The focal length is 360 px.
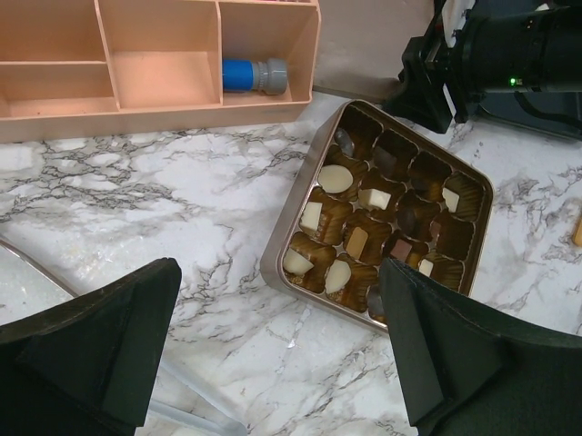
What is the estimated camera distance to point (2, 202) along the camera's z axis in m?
0.274

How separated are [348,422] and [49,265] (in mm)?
296

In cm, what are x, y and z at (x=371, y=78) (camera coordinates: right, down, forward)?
(8.8, -16.3, 40.2)

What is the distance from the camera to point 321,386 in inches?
13.11

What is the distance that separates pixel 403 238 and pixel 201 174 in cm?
20.0

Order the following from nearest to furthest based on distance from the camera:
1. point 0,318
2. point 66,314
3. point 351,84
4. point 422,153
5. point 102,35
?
point 66,314, point 102,35, point 0,318, point 422,153, point 351,84

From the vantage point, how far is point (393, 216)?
344 mm

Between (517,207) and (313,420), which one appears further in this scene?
(517,207)

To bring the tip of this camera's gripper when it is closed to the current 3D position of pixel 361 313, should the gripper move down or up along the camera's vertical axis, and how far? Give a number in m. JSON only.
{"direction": "down", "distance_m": 0.059}

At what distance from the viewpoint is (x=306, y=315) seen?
1.110 ft

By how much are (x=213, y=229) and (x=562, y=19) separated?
11.91 inches

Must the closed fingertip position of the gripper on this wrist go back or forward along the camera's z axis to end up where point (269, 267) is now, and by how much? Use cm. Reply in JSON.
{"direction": "forward", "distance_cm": 14.9}

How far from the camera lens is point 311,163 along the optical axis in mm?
322

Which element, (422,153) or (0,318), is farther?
(422,153)

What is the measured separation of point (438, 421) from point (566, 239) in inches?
19.48

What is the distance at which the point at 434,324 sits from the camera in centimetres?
9.4

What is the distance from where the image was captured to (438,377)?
0.298 ft

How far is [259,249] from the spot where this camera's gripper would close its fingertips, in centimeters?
18.7

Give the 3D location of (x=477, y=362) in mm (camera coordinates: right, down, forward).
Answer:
(37, 29, 72)

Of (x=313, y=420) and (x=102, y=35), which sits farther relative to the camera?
(x=313, y=420)

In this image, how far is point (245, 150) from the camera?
1.126 ft

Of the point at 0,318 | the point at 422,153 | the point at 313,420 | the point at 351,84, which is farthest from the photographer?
the point at 351,84

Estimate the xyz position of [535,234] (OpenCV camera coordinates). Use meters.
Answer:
(0.307, 0.016, 0.450)

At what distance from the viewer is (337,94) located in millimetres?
387

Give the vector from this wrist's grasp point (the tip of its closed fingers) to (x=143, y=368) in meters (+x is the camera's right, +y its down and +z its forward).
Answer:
(-0.043, 0.029, -0.034)

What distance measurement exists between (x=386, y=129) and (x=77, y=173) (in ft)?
0.906

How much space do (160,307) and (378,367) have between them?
0.933 ft
